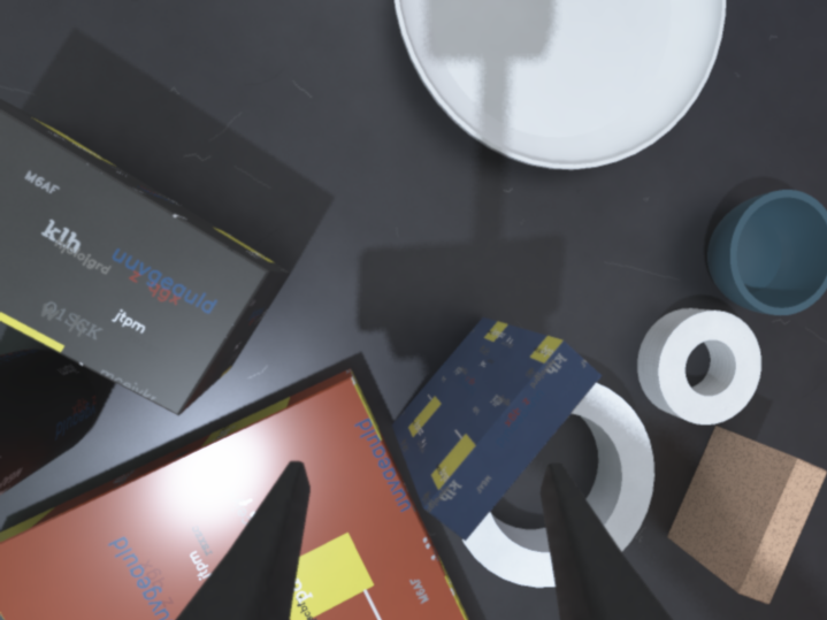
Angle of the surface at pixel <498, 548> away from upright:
90 degrees
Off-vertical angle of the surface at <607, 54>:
90 degrees
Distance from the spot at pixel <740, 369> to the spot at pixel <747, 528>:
83mm
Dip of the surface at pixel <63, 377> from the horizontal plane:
90 degrees
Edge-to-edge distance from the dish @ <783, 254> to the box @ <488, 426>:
121mm
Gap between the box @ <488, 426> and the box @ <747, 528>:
143mm
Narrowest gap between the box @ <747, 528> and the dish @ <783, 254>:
70mm
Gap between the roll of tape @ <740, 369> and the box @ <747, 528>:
13mm
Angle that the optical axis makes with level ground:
80 degrees
